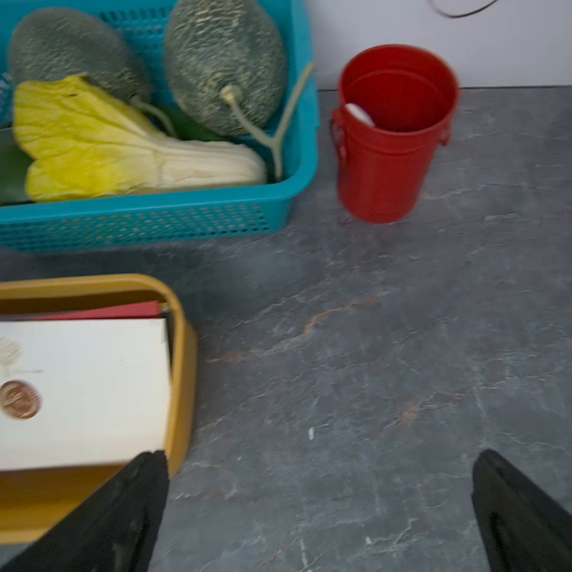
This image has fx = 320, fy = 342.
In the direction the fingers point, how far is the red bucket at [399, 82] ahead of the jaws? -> 0.279 metres
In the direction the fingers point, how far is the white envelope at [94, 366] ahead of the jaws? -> 0.125 metres
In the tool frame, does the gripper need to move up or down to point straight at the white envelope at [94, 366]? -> down
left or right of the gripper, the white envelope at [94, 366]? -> left
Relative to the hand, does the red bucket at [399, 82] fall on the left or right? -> right
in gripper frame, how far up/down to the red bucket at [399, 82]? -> up: 0.112 metres
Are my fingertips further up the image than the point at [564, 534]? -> yes
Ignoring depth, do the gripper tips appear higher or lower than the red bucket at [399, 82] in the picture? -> lower
